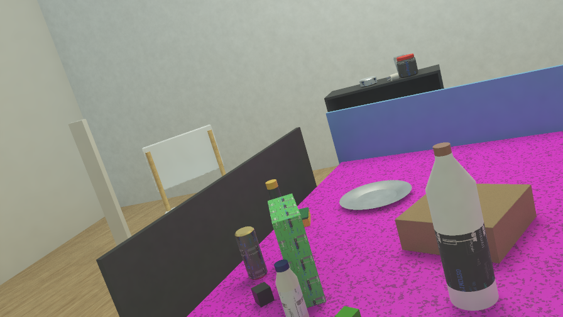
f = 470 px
Operator: As seen in the photo, which lies farther from the camera: the bottle located at [460, 233] or the cube located at [262, 294]?
Robot: cube
Operator: Work out how far the plate located at [375, 194] is from the camera's viewpoint. Give it in inches. Digits only.
Robot: 61.6
Operator: The can located at [251, 253]: less than 21 in from camera?
Robot: no
Operator: Where along the depth axis is point [117, 302], counting from the camera (inches)? Digits only.
Robot: 46.4
